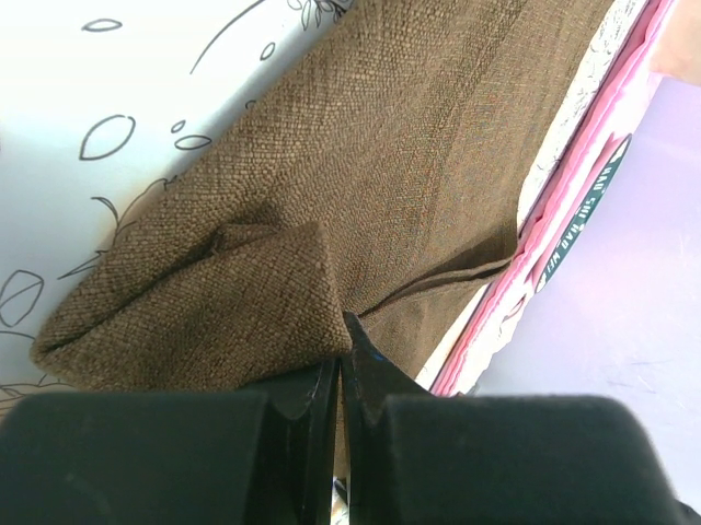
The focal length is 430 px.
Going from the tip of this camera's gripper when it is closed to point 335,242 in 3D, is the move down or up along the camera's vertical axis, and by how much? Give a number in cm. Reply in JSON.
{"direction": "up", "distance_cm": 2.5}

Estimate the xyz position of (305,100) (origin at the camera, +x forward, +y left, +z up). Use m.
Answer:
(0.086, 0.007, 0.034)

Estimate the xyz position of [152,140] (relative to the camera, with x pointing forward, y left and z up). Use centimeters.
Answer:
(7.2, 3.2, 2.1)

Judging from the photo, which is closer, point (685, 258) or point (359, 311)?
point (359, 311)

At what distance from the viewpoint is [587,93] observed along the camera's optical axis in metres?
0.309

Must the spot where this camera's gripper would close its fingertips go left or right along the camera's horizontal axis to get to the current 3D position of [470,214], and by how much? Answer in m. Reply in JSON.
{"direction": "right", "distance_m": 0.068}

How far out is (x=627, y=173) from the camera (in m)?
0.636

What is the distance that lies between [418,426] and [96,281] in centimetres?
6.4

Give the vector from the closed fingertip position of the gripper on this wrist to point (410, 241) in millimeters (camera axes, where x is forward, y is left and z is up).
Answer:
(24, -29, 28)

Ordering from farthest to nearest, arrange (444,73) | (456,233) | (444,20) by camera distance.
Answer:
(456,233) → (444,73) → (444,20)

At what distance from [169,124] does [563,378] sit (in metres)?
0.806

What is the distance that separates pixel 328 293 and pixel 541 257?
15.74 inches

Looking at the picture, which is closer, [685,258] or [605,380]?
[685,258]

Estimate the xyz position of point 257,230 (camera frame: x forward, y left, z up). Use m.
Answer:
(0.094, 0.018, 0.008)

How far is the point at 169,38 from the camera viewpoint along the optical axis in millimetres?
65

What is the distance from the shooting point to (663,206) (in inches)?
24.34

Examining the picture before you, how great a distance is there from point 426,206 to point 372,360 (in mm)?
90

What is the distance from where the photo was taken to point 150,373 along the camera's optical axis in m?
0.086

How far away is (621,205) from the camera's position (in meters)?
0.646

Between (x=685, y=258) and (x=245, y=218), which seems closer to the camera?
(x=245, y=218)

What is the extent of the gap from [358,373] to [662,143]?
72.0 centimetres

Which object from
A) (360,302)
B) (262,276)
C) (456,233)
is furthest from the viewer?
(456,233)

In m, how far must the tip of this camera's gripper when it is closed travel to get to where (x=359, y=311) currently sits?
0.021

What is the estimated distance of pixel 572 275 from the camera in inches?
27.49

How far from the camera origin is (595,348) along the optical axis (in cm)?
69.6

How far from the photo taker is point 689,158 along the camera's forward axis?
1.951ft

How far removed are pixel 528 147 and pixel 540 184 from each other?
0.110m
